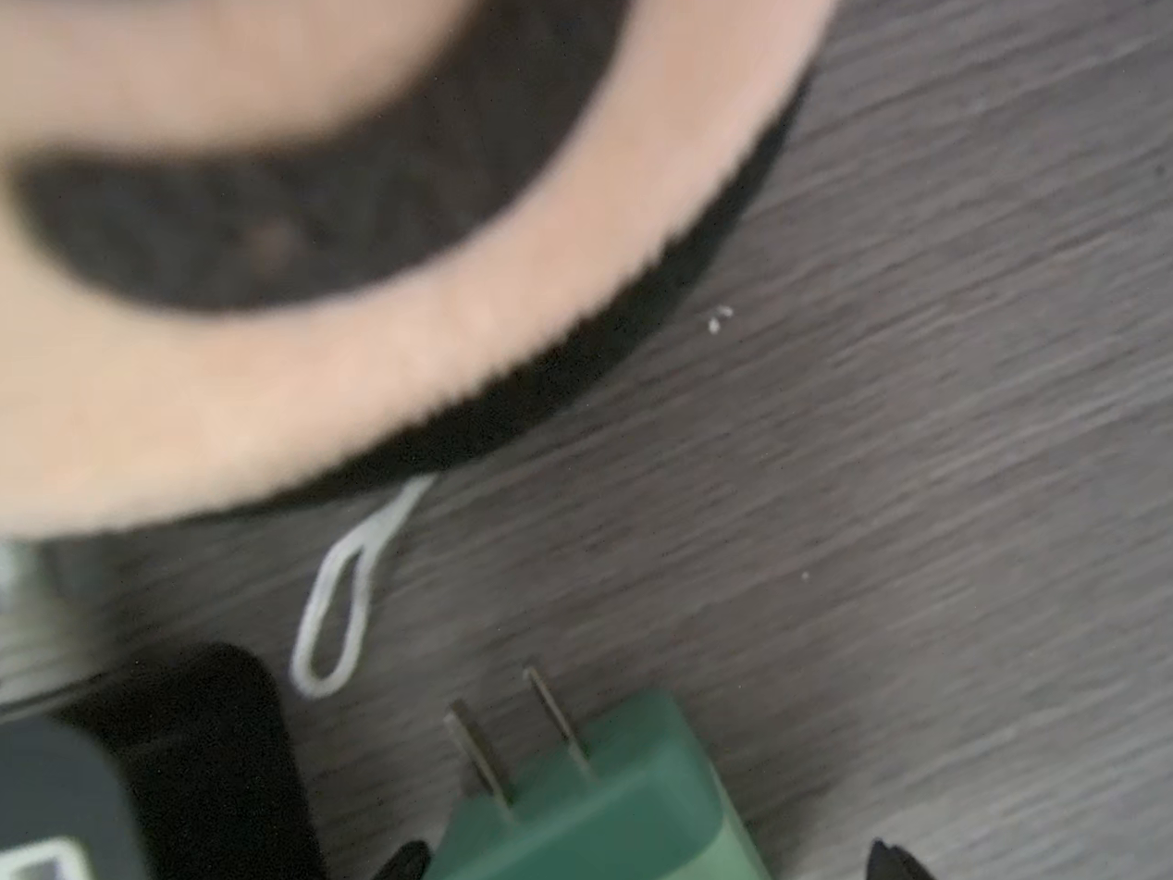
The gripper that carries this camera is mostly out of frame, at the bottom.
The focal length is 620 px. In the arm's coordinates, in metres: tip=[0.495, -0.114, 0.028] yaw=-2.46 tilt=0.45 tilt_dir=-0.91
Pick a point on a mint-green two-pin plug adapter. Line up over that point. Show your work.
Mint-green two-pin plug adapter: pixel (622, 874)
Going straight down, the gripper lands at: (665, 877)
Gap right in the image ≈ -0.006 m
Gap up in the image ≈ 0.009 m
Image right, in the arm's axes = (cos(yaw), sin(yaw)) = (cos(-2.46), sin(-2.46)) = (-0.777, -0.630)
Image up, in the arm's axes = (-sin(yaw), cos(yaw)) = (0.630, -0.777)
Move = gap right · image right + gap up · image up = -0.006 · (-0.777, -0.630) + 0.009 · (0.630, -0.777) = (0.010, -0.003) m
New position = tip + move = (0.495, -0.114) + (0.010, -0.003) = (0.505, -0.117) m
Distance to move = √(0.010² + (-0.003)²) = 0.010 m
Lined up already (within 0.02 m)? 0.010 < 0.02, so yes
